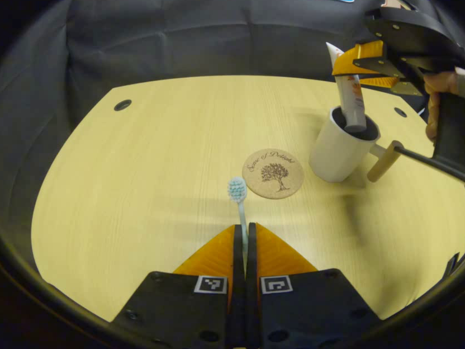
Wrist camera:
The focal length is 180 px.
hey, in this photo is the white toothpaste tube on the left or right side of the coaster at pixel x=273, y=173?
Right.

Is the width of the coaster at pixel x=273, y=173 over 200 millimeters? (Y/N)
N.

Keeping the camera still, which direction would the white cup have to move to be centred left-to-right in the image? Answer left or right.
Left.

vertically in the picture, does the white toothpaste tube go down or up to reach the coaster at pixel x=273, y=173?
Down.

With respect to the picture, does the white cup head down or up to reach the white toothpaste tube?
Up.

